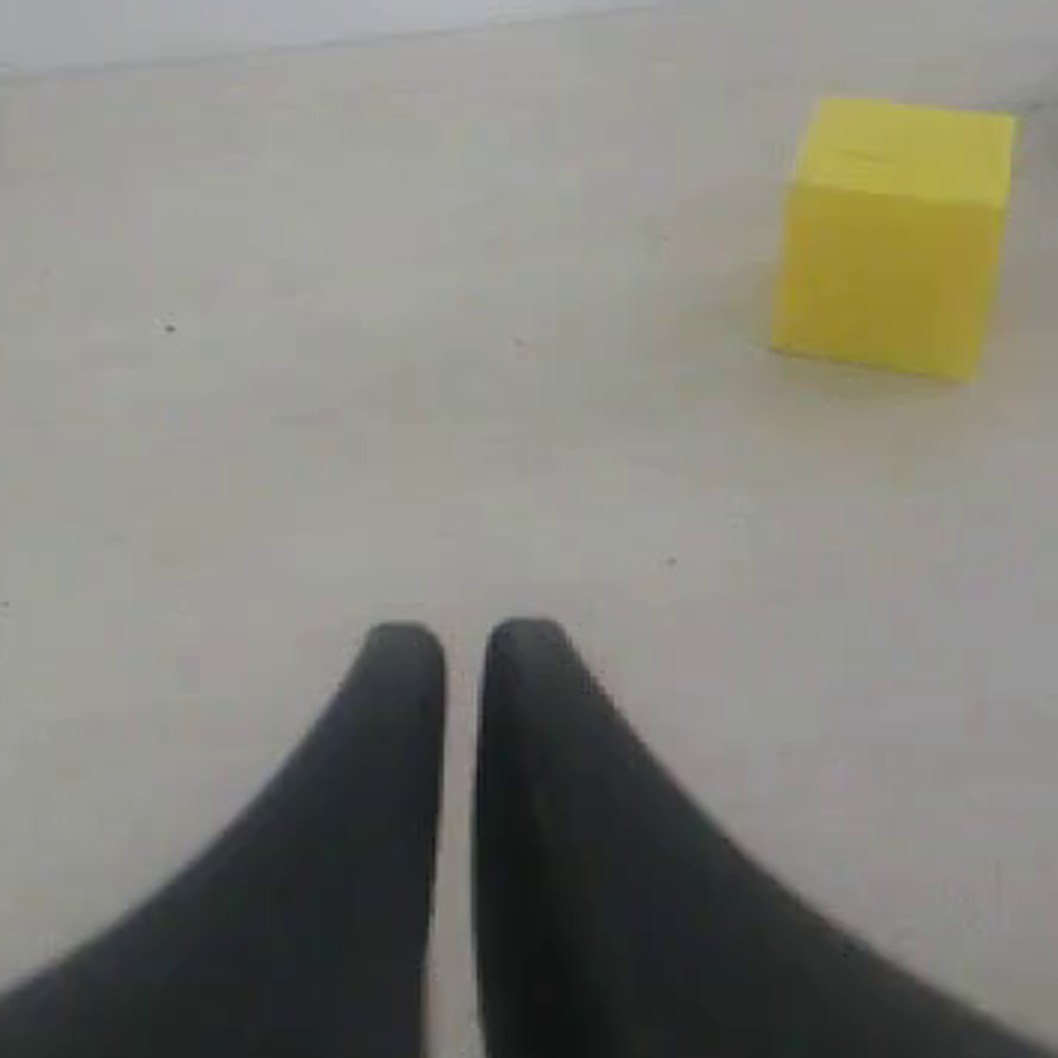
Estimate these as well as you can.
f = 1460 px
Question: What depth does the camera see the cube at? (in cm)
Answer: 41.2 cm.

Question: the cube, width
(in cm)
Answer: 6.0 cm.

